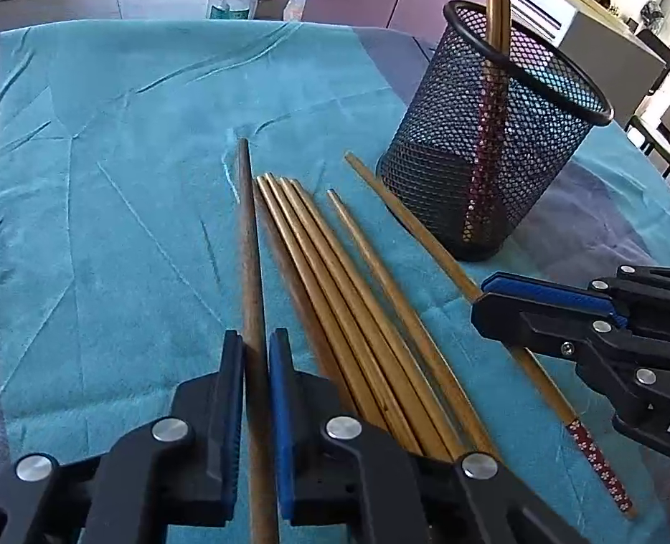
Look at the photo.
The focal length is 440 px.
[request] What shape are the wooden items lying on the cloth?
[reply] They are long, thin and straight, like slender rods.
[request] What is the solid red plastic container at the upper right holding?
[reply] The container is actually black mesh, and it is holding chopsticks or similar thin sticks.
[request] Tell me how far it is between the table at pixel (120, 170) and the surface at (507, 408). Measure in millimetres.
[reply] The table at pixel (120, 170) and the surface at (507, 408) are 195 mm apart.
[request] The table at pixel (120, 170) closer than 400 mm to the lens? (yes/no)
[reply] yes
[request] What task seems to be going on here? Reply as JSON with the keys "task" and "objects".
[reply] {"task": "picking up thin wooden sticks with robot grippers, probably to put them in the holder", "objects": ["wooden sticks", "mesh holder", "robot grippers"]}
